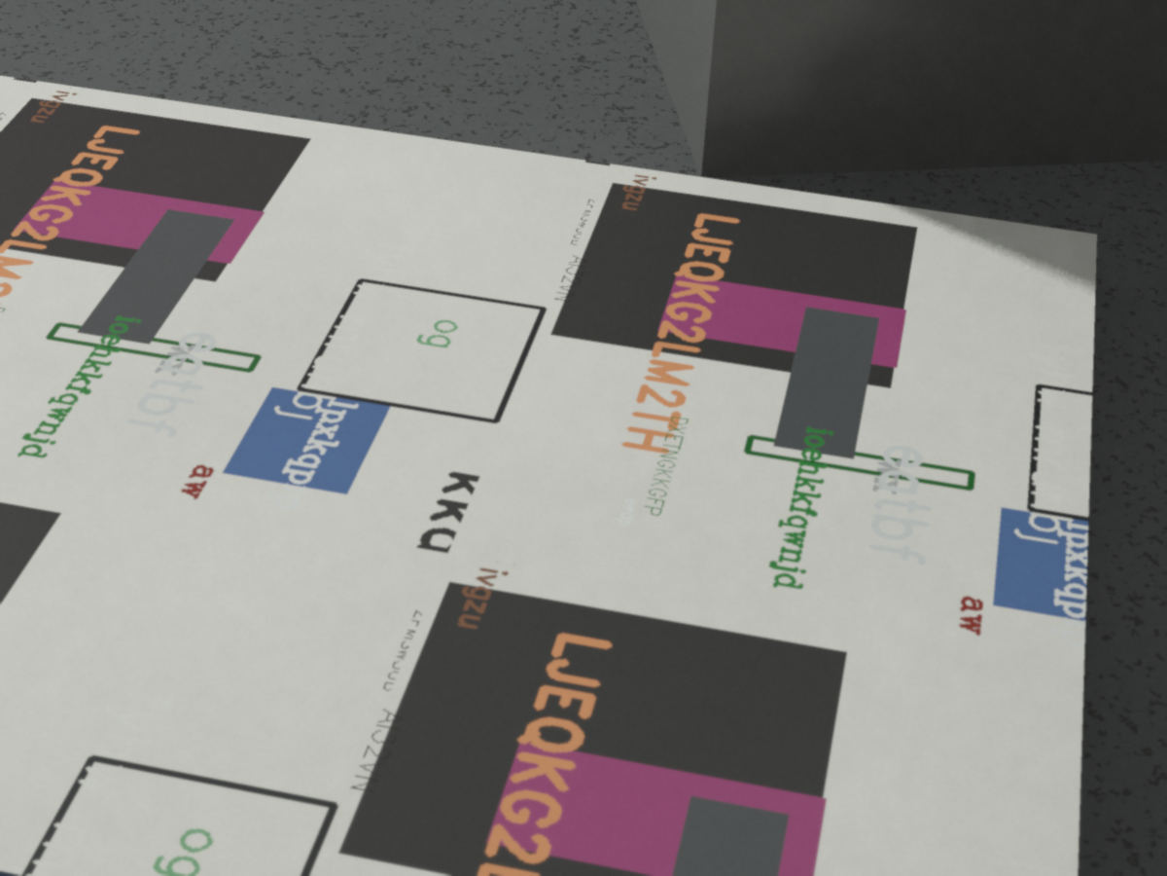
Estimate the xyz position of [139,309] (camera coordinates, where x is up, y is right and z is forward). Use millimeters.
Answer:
(20, -67, 310)

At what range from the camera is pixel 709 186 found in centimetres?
34.6

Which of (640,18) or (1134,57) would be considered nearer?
(1134,57)

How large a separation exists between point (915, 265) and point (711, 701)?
0.107 m

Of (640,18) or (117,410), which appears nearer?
(117,410)

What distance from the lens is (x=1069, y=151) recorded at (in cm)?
37.6

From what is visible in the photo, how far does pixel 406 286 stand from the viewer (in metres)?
0.318

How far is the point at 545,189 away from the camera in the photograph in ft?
1.124

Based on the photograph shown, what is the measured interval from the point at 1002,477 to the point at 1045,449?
0.010 metres

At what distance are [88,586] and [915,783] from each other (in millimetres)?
106

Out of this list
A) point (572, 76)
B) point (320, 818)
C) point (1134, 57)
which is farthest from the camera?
point (572, 76)

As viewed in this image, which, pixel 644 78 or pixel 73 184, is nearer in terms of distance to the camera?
pixel 73 184

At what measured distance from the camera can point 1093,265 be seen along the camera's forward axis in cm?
33.1

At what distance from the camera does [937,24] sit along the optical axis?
1.167ft

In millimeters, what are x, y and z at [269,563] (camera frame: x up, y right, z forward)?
(-16, -41, 265)

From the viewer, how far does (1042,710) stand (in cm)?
24.9

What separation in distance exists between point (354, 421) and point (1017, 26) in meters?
0.146

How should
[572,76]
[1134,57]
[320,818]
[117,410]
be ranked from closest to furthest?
[320,818] → [117,410] → [1134,57] → [572,76]

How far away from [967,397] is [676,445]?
4.6cm

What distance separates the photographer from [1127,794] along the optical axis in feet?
0.828

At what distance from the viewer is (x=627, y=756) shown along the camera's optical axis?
0.788 feet

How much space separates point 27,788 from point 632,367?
0.112 m

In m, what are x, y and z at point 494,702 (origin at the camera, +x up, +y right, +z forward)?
(-0.032, -0.011, 0.246)
